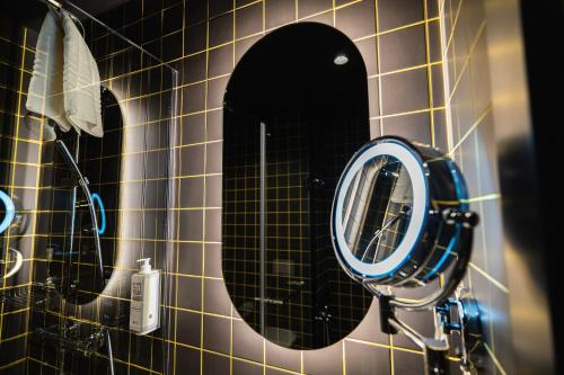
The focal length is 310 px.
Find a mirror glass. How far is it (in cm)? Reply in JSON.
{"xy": [294, 182], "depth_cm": 83.7}
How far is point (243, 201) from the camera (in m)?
0.91
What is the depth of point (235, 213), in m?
0.92
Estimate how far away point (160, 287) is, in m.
0.98
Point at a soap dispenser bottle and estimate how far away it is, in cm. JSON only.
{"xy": [144, 298], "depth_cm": 92.4}
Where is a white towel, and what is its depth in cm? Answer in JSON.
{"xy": [65, 78], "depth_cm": 82.8}
